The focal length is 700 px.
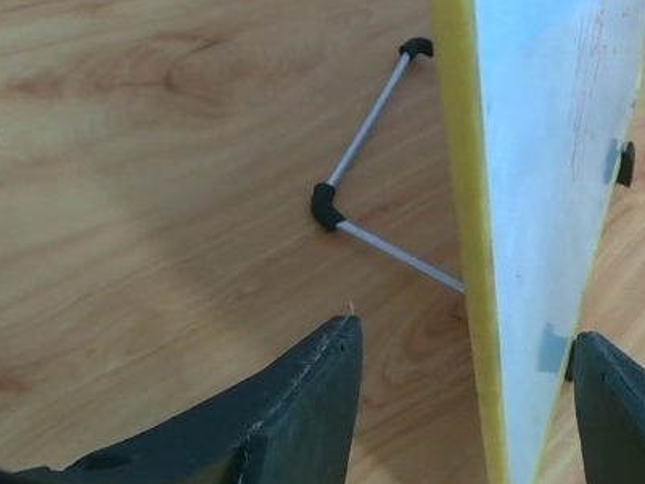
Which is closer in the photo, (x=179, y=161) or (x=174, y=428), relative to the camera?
(x=174, y=428)

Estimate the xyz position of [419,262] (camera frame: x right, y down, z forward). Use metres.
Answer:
(0.050, 0.011, 0.353)

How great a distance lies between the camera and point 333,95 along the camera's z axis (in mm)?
389

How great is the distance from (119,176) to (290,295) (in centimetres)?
8.8

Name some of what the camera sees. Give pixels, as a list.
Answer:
- thin wire stand [327,208]
- board [563,50]

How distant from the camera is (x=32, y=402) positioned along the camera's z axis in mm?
266

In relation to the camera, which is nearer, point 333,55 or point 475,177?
point 475,177

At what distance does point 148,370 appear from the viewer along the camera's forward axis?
28.5 cm

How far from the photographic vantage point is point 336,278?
33.4 cm

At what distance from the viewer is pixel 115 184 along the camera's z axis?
0.317m

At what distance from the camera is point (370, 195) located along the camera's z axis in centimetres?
36.4

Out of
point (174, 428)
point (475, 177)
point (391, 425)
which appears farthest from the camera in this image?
point (391, 425)

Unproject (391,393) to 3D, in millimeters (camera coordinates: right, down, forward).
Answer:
(32, 69, 316)

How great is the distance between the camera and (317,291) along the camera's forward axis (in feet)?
1.073

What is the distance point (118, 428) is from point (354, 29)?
0.263 m

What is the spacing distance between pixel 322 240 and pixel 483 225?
0.211 m

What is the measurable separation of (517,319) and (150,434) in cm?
11.3

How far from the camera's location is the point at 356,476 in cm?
29.1
